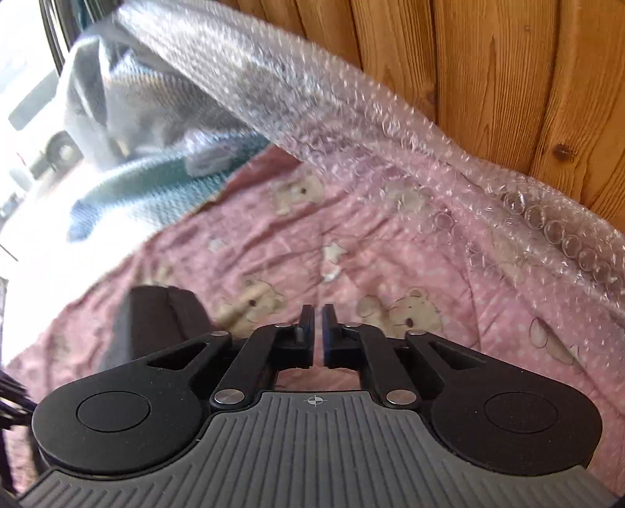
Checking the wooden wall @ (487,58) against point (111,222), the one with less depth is the wooden wall @ (487,58).
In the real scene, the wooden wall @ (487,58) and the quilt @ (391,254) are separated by 16.4 cm, point to point.
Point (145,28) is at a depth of 24.4 cm.
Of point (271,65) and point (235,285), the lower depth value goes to point (271,65).
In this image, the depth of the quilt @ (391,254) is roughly 22.6 cm.
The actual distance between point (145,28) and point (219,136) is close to 19.5 cm.
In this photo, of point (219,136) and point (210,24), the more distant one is point (219,136).
